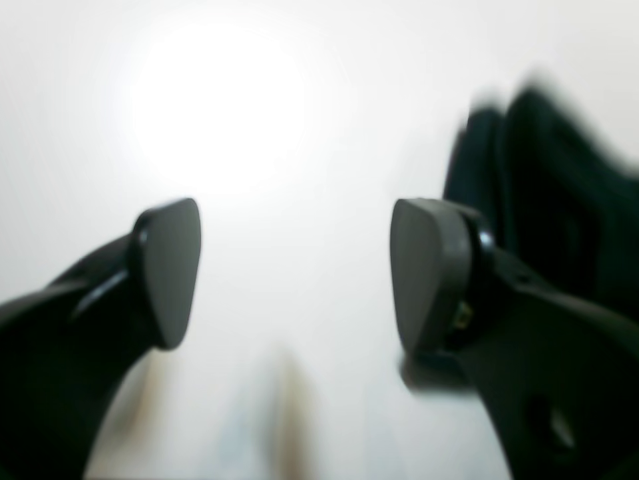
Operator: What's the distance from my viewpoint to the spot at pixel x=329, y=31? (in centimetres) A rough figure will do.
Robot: 25 centimetres
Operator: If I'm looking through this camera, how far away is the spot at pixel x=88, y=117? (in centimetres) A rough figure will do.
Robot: 18 centimetres
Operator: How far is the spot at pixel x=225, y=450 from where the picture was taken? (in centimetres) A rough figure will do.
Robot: 18 centimetres
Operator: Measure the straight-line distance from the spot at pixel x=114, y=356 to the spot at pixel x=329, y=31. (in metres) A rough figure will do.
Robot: 0.25 metres
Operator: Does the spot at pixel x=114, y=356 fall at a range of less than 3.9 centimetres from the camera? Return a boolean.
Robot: False
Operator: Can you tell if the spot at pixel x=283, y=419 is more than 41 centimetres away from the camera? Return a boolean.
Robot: False
